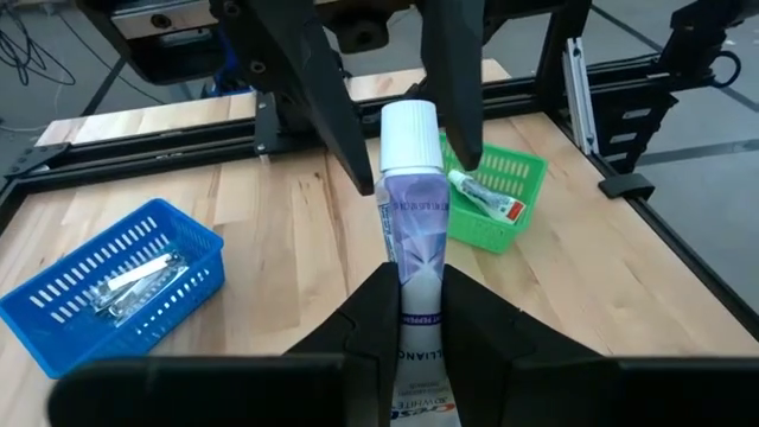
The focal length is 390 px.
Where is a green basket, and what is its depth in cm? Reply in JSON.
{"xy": [510, 172], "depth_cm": 43.3}
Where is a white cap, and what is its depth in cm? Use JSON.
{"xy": [409, 148], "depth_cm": 9.3}
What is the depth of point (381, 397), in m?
0.065
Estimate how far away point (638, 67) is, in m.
0.615
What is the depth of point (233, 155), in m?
0.521
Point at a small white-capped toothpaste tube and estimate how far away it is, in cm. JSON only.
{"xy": [412, 185], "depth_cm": 9.0}
